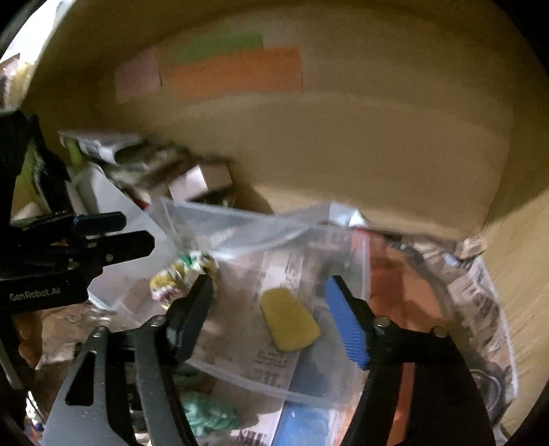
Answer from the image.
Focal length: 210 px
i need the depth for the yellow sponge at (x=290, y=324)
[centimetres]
That's 17.4 centimetres.
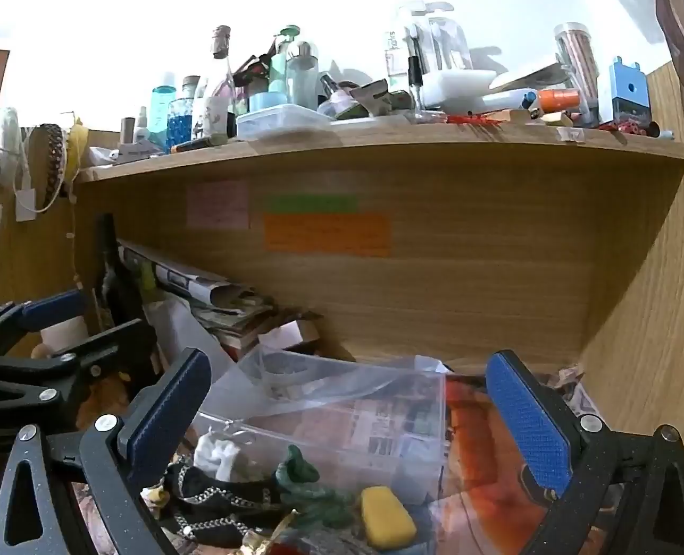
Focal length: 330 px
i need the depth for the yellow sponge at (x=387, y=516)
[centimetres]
That's 22.3 centimetres.
